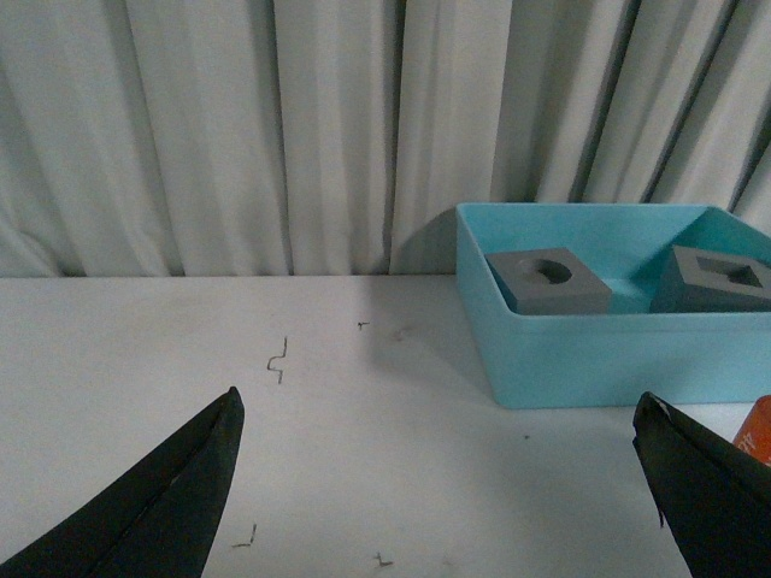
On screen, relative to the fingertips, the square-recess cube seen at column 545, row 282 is higher.
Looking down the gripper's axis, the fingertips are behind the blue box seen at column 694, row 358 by 23.2 cm.
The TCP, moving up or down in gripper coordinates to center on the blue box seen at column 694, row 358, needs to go 16.8 cm down.
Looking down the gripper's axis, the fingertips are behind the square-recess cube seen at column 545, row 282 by 32.5 cm.
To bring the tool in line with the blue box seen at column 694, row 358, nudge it right.
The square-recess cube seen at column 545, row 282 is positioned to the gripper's right.
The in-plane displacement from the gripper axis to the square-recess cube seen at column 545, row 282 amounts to 14.4 cm right and 14.8 cm down.
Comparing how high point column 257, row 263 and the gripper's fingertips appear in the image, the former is higher.
